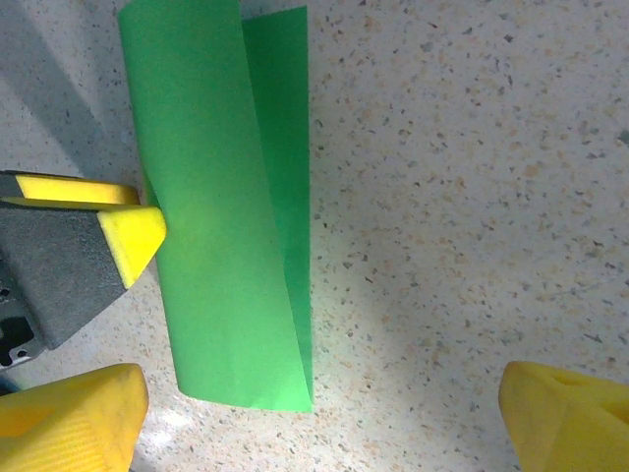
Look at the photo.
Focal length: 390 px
Relative to the TCP, is the thin bright green paper sheet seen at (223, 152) off to the right?
A. Yes
B. No

B

how far up or down should you move the gripper, in its own frame, to line up on the thin bright green paper sheet?
A. down: 3.3 centimeters
B. up: 3.3 centimeters

B

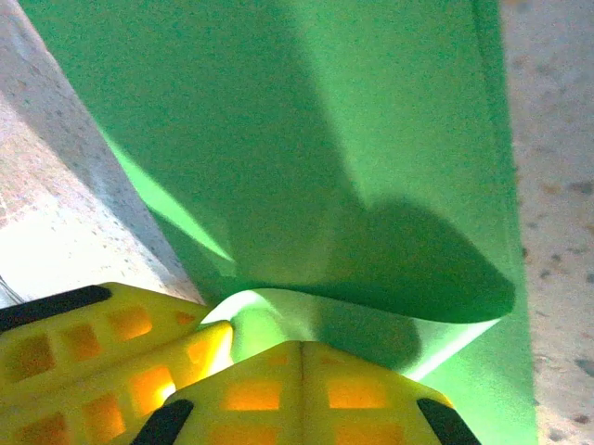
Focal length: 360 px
how far up or down should you move the gripper, in its own frame, to line up on the green sheet seen at (314, 147)?
A. up: 5.6 centimeters
B. down: 5.6 centimeters

A

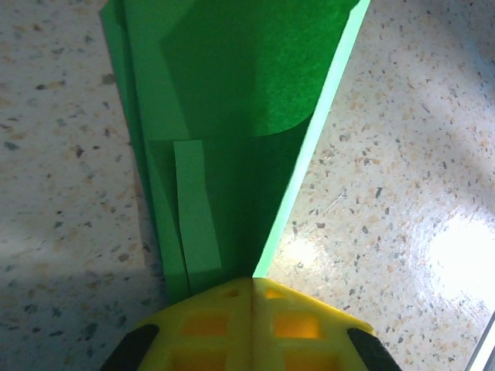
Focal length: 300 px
how far up or down should you move the gripper, in its own frame, to line up on the green sheet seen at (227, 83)?
A. down: 5.8 centimeters
B. up: 5.8 centimeters

B

